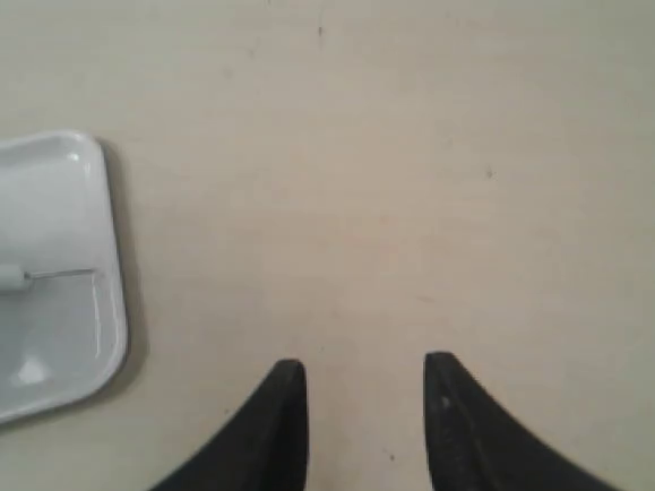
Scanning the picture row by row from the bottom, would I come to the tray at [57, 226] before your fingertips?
no
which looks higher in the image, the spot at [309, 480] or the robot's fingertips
the robot's fingertips
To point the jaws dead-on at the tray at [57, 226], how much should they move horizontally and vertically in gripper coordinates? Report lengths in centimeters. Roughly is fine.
left: 19 cm, down: 4 cm
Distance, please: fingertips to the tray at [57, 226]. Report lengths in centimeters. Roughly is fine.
30 cm
